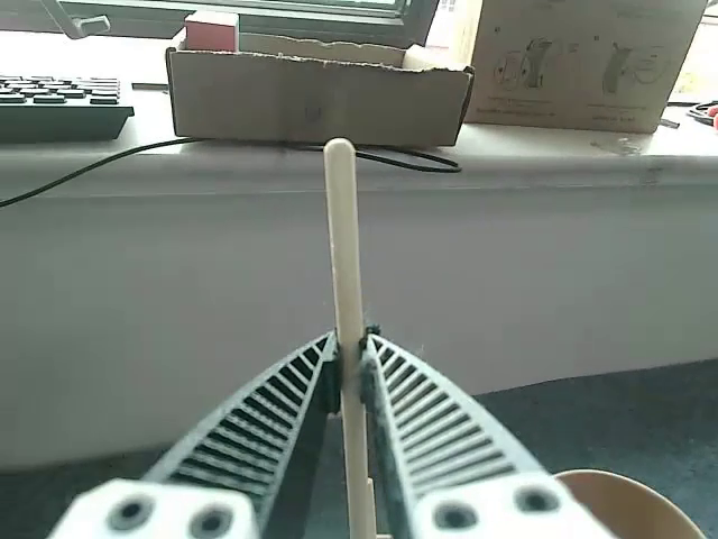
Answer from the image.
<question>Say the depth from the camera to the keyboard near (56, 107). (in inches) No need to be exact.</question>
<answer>Roughly 11 in.</answer>
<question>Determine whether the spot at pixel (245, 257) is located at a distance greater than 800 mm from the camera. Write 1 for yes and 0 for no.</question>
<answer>0</answer>
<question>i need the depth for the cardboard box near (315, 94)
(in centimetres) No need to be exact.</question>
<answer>Roughly 30 cm.</answer>
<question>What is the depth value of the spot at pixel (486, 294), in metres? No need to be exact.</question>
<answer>Roughly 0.47 m.</answer>
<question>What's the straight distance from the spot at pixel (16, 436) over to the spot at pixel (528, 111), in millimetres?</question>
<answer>Roughly 482 mm.</answer>
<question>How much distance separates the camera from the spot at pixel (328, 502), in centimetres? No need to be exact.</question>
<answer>Roughly 41 cm.</answer>
